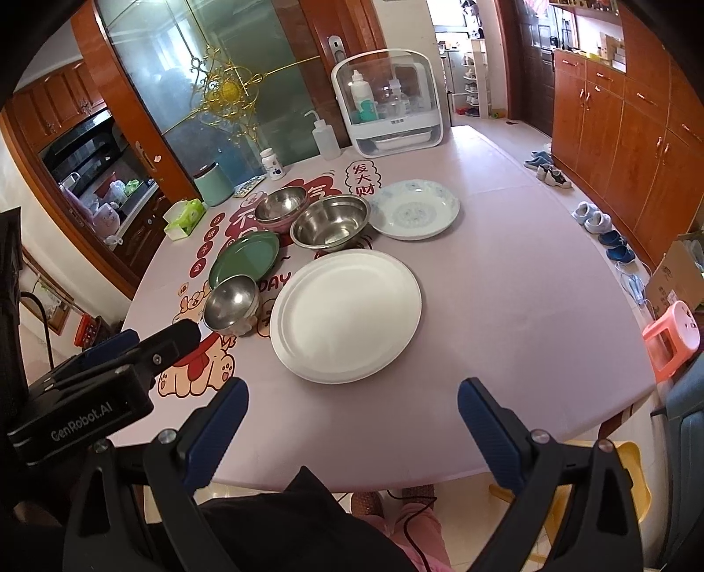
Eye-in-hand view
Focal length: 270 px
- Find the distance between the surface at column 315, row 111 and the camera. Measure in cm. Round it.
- approx. 68 centimeters
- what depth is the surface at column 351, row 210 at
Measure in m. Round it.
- approx. 0.50 meters
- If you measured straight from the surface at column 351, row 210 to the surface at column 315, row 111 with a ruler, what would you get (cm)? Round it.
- approx. 47 centimeters
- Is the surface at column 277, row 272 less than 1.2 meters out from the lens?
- yep
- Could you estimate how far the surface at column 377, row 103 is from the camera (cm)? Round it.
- approx. 55 centimeters
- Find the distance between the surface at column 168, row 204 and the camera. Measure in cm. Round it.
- approx. 161 centimeters
